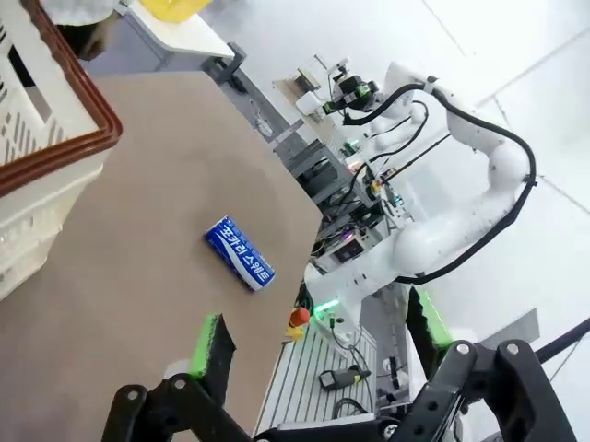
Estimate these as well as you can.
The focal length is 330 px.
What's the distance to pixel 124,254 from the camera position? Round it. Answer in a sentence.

I'd estimate 0.4 m.

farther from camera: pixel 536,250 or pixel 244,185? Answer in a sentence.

My answer is pixel 536,250.

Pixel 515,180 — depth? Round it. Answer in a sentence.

I'd say 0.7 m.

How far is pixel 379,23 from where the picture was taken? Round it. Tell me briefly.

Close to 3.3 m.

